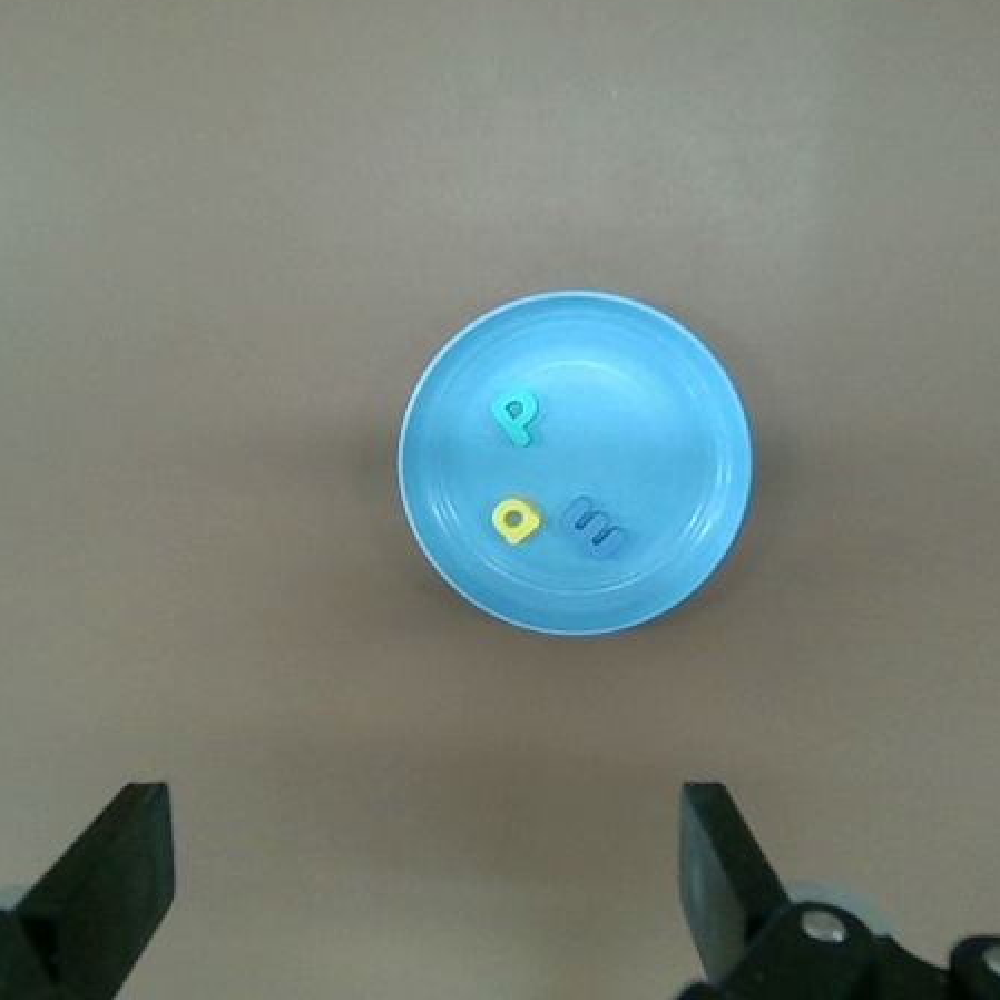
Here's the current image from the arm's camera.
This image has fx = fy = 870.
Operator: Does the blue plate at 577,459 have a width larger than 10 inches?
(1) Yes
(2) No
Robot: (2) No
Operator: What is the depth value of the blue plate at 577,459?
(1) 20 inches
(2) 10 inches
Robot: (1) 20 inches
